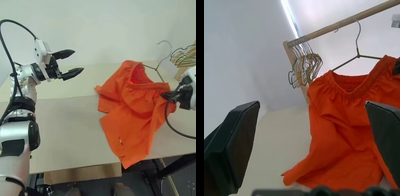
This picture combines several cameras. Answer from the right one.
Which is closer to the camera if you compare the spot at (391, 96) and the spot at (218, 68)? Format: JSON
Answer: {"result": "spot at (391, 96)"}
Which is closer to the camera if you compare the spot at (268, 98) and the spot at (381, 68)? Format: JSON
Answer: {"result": "spot at (381, 68)"}
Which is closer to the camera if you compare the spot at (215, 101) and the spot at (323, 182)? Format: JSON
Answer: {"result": "spot at (323, 182)"}
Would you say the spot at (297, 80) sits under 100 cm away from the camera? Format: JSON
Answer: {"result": true}
